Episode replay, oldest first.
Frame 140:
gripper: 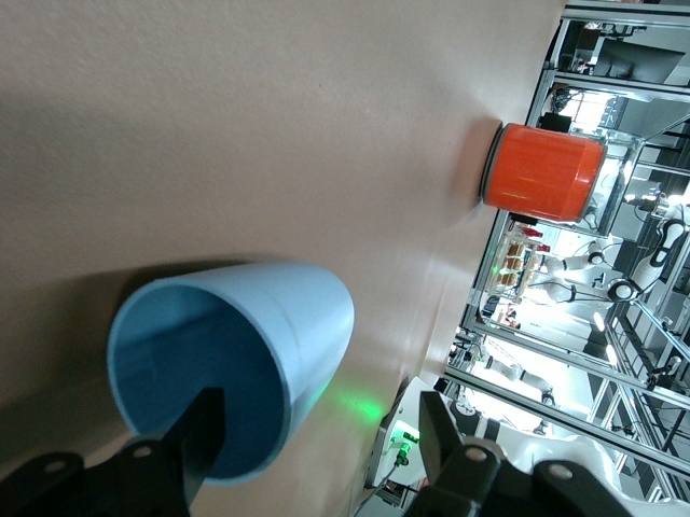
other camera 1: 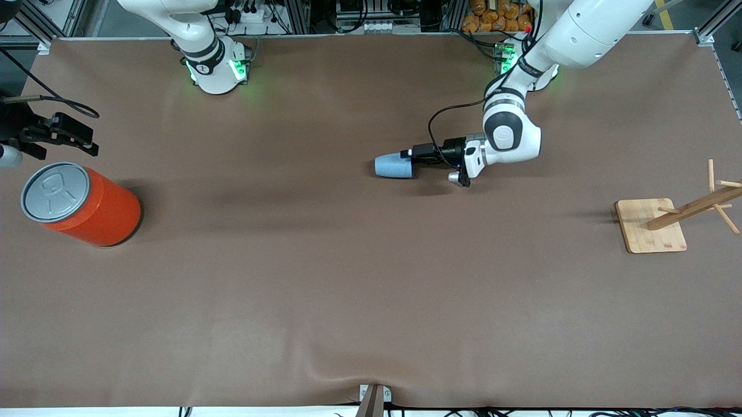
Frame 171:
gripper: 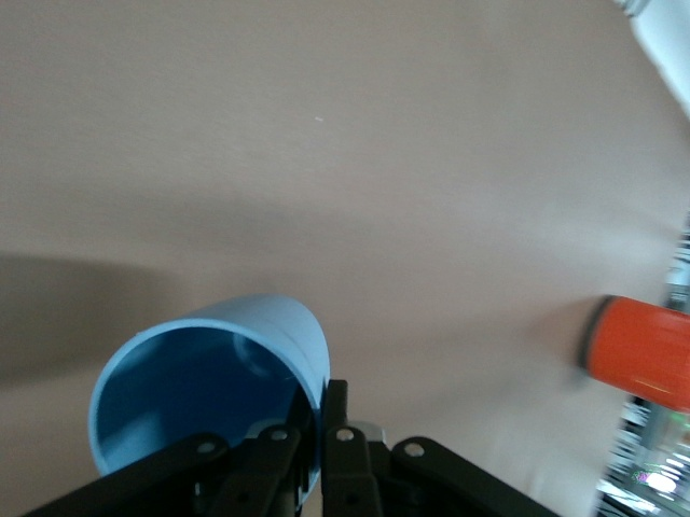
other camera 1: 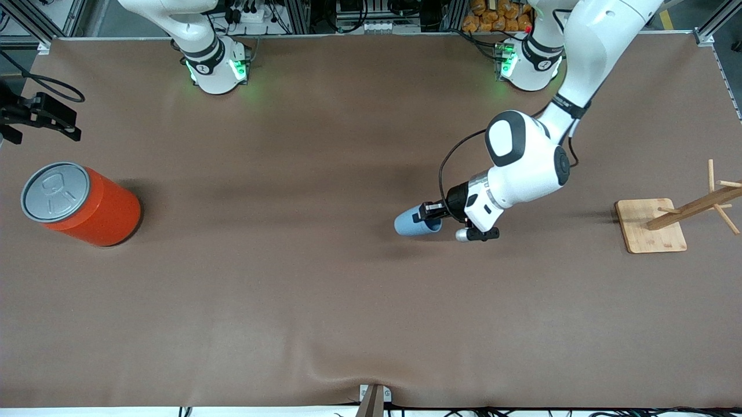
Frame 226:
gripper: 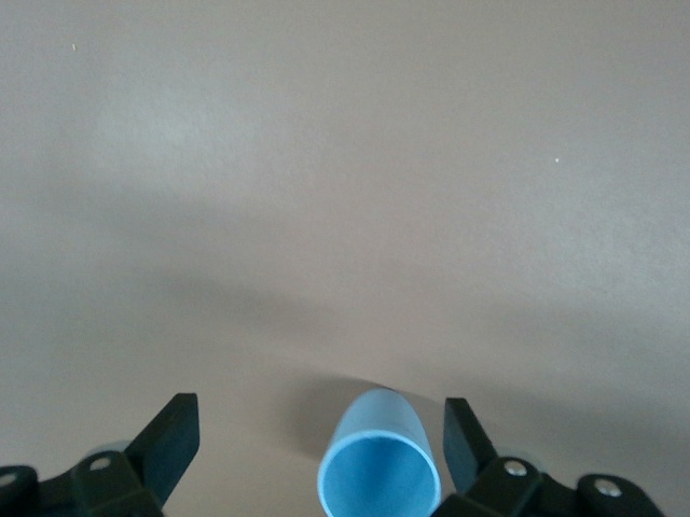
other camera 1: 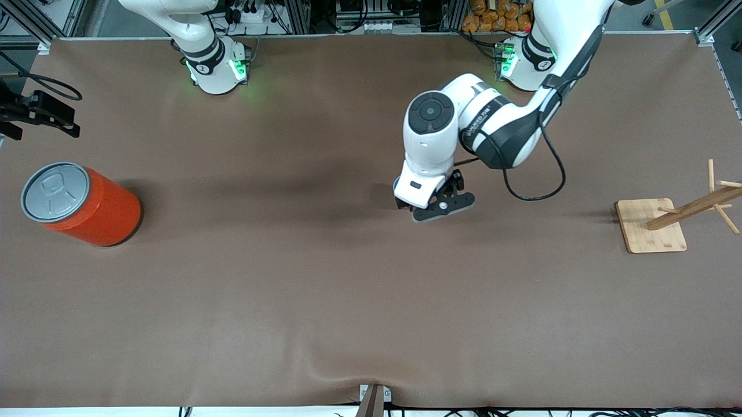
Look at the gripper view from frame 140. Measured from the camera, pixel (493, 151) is 0.867m away.
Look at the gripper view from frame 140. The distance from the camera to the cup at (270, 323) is 0.145m.
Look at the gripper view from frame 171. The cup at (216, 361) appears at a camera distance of 0.209m.
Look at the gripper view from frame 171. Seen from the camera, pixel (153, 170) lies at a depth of 0.256m.
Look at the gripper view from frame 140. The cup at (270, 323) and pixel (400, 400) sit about 0.701m from each other.
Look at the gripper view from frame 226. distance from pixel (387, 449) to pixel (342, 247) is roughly 0.178m
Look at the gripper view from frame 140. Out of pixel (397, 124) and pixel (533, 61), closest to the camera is pixel (397, 124).
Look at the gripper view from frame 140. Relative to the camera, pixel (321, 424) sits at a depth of 0.422m.
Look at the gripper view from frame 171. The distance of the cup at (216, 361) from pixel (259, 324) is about 0.090m.
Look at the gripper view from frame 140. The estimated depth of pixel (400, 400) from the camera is 0.792m.
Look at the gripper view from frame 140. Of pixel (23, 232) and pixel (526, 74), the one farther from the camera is pixel (526, 74).
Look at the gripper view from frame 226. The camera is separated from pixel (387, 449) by 0.357m.
